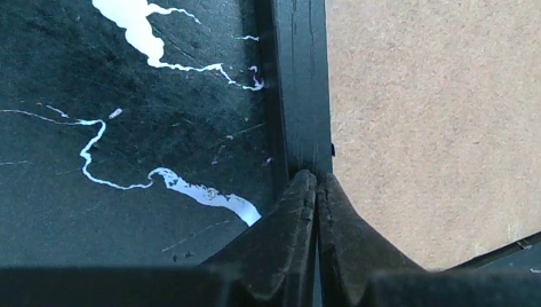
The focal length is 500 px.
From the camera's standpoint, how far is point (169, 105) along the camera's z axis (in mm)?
142

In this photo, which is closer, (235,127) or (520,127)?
(235,127)

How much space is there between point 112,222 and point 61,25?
59 mm

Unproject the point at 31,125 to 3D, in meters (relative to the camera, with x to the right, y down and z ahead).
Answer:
(-0.060, -0.007, 0.132)

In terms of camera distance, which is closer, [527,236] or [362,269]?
[362,269]

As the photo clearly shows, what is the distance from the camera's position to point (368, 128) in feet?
0.52

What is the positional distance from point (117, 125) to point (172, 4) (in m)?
0.04

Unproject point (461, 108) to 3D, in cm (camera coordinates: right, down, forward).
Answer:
(6.8, -1.6, 16.9)

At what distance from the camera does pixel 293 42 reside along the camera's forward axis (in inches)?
5.32

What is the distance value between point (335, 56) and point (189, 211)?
0.07 metres

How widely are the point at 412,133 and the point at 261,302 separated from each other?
134mm

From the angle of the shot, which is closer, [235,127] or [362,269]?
[362,269]

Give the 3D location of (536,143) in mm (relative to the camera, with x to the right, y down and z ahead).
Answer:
(109, -4, 192)

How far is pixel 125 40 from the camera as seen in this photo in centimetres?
13.0

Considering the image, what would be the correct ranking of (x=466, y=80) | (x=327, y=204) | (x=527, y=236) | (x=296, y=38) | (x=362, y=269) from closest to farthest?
1. (x=362, y=269)
2. (x=327, y=204)
3. (x=296, y=38)
4. (x=466, y=80)
5. (x=527, y=236)

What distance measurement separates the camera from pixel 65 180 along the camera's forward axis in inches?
5.58

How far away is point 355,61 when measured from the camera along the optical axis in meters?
0.15

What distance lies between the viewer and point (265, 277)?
0.245 feet

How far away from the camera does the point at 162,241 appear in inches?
6.34

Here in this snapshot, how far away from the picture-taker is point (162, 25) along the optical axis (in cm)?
13.1

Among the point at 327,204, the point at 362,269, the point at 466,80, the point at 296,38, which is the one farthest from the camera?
the point at 466,80

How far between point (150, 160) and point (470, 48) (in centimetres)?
10.9
